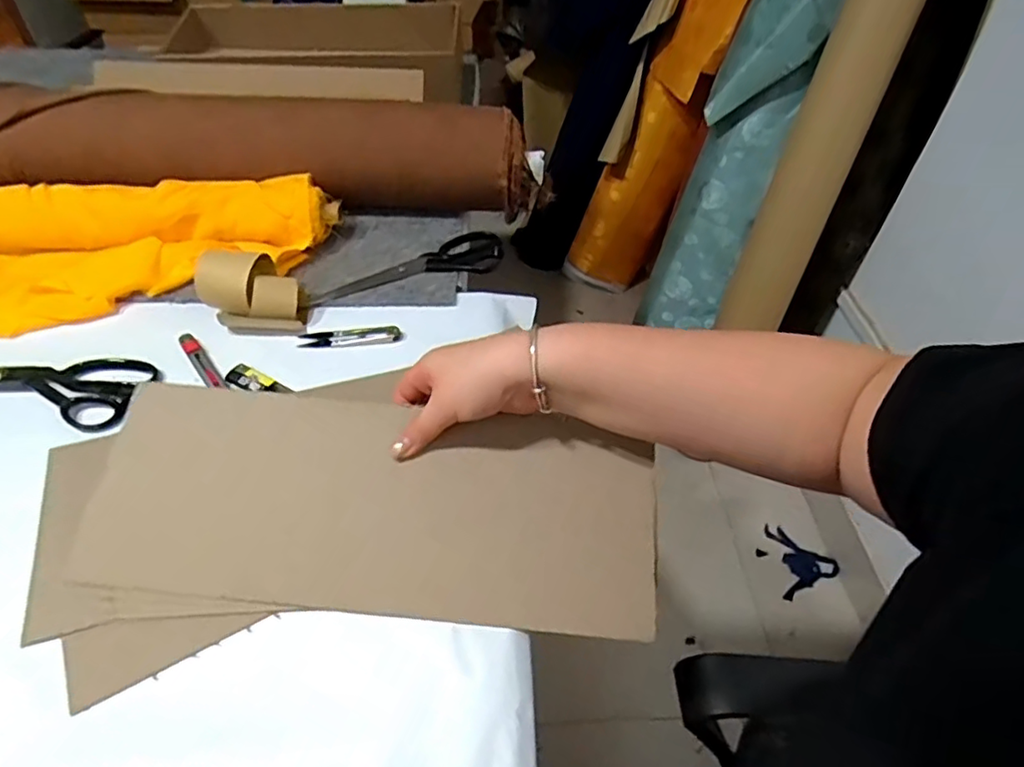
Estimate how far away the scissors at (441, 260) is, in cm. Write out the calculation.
Edges: (308, 297), (501, 259)
Actual span parallel to the image plane ≈ 22.4 cm
Span in pixels = √((501 - 308)² + (297 - 259)²) = 197 px
Focal length ≈ 610 px
Depth = focal length · actual span / span in pixels = 610 · 22.4 / 197 = 69.4 cm
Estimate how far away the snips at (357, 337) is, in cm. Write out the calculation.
Edges: (301, 341), (403, 333)
Actual span parallel to the image plane ≈ 10.5 cm
Span in pixels = √((403 - 301)² + (341 - 333)²) = 102 px
Depth = focal length · actual span / span in pixels = 610 · 10.5 / 102 = 62.8 cm
